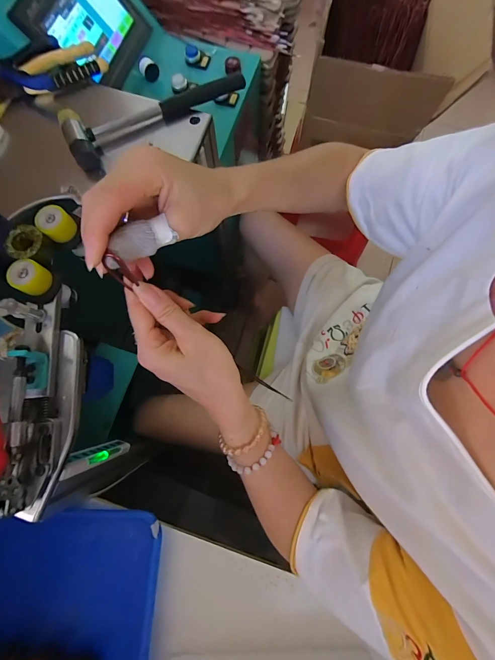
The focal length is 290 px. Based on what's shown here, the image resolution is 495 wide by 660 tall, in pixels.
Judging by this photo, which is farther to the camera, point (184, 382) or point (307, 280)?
point (307, 280)

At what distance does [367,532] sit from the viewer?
0.869ft

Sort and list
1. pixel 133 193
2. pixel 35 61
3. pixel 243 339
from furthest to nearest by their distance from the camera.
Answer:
pixel 243 339 > pixel 35 61 > pixel 133 193

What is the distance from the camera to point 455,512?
0.18m

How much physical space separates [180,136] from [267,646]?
0.69 m

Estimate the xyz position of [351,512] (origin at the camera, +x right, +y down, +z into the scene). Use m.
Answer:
(0.109, 0.191, 0.306)

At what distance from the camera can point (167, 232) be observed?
21.9cm

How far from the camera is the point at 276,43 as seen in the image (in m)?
0.59

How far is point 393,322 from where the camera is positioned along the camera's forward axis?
0.30m

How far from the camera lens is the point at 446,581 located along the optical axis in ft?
0.58

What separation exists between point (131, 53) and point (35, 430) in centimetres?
64.9

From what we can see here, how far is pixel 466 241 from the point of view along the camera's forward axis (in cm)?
22.8

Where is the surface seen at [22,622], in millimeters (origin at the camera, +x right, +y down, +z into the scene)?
(-304, 396, 396)

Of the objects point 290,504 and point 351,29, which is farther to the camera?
point 351,29

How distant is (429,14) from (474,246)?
747 mm

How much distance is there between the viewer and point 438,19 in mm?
599

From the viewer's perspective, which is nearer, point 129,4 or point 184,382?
point 184,382

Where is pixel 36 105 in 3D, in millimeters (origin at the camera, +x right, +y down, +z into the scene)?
(-317, -337, 439)

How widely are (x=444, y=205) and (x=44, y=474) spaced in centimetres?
45.4

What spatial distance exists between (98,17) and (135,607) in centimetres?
94.9

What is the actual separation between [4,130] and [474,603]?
71.5 centimetres

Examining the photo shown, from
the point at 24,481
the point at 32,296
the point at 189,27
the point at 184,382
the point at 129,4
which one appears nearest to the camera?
the point at 184,382

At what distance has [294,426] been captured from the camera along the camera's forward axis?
54.7 centimetres
